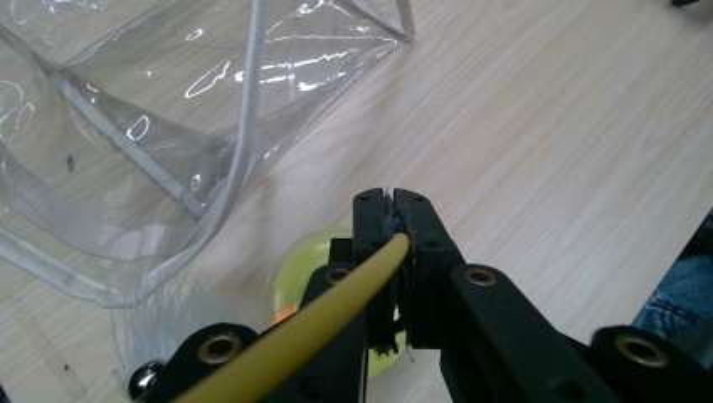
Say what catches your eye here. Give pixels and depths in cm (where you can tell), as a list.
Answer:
- bowl [305, 254]
- bag [126, 126]: 30.1 cm
- blue sleeve [681, 294]: 31.6 cm

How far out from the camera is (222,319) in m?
0.25

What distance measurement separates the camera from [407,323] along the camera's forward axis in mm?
84

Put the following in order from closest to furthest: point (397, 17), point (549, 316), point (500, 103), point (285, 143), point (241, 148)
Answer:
point (241, 148)
point (549, 316)
point (285, 143)
point (500, 103)
point (397, 17)

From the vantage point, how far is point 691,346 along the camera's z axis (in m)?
0.27

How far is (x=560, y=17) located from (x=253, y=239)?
361mm

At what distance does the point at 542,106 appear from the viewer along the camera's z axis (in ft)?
1.05

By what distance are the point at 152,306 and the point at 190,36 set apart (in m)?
0.24

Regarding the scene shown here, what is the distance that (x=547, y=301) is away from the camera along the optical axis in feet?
0.86

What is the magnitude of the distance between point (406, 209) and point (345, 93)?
23.5cm

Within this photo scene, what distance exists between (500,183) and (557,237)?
0.06 metres

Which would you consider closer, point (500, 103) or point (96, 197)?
point (96, 197)

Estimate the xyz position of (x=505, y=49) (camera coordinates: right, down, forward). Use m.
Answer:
(0.139, -0.143, 0.341)

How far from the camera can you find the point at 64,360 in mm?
240

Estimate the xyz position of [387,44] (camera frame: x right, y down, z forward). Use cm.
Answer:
(2.9, -14.6, 33.7)

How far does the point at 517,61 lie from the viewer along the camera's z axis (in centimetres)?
33.7

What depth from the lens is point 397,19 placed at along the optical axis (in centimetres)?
34.6

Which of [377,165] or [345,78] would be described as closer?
[377,165]
